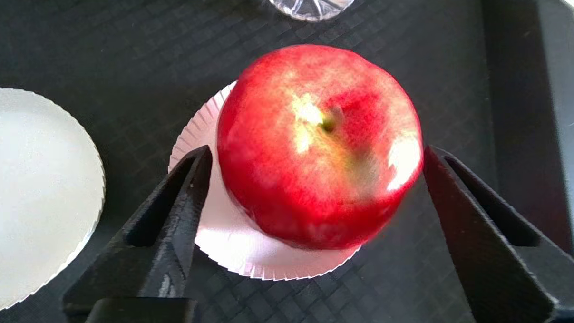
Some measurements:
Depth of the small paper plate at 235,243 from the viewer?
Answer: 14.7 cm.
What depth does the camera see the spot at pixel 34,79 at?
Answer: 17.2 cm.
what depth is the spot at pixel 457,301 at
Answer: 15.7 cm.
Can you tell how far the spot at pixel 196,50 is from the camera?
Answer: 18.4 cm.
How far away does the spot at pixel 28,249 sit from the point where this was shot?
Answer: 14.4 cm.
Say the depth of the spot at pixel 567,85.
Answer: 16.5 cm.
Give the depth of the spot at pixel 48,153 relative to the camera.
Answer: 15.7 cm.
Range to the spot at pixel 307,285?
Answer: 15.3 cm.
